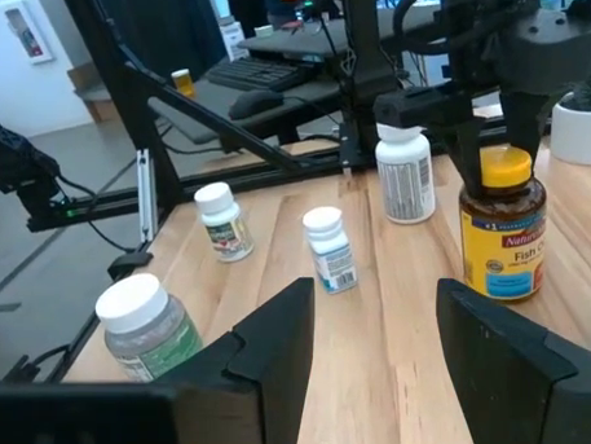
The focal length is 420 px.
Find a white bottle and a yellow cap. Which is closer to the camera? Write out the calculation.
White bottle: pixel (221, 218), depth ≈ 51.0 cm
Yellow cap: pixel (506, 161), depth ≈ 33.5 cm
Comparison: 33.5 < 51.0
Closer to the camera: yellow cap
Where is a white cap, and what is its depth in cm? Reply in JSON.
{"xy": [132, 302], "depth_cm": 31.4}
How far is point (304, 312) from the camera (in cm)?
8.6
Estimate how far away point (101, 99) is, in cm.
481.1
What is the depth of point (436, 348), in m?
0.362
